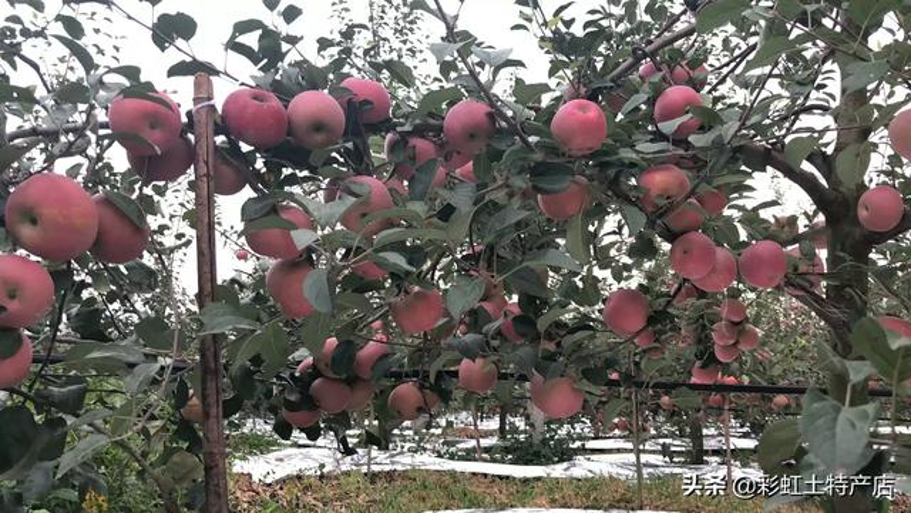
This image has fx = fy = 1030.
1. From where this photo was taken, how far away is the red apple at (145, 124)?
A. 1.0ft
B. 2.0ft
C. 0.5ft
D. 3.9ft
D. 3.9ft
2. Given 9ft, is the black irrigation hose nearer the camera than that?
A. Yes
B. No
A. Yes
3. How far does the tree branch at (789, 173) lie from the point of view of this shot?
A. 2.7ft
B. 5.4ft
B. 5.4ft
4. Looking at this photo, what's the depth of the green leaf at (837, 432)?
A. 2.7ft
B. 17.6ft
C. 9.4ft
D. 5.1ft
A. 2.7ft
